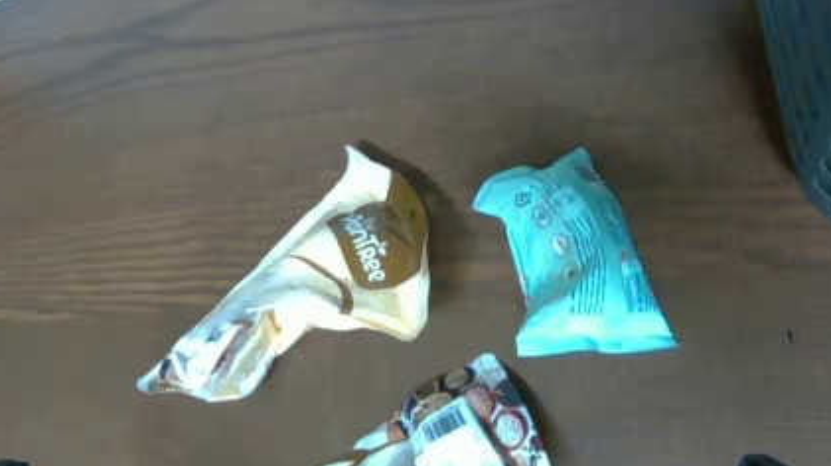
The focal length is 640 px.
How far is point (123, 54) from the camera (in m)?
0.571
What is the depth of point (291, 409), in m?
0.415
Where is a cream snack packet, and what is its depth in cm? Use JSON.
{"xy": [340, 279], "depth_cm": 37.3}
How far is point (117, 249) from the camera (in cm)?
50.9
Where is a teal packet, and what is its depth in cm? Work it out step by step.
Pixel: (595, 312)
Edge pixels: (543, 171), (598, 351)
Span in the image = √((598 − 543)² + (351 − 171)²) = 188 px
Actual span ≈ 10.1 cm
Depth = focal length × actual span ÷ span in the image = 640 × 10.1 ÷ 188 = 34.4 cm
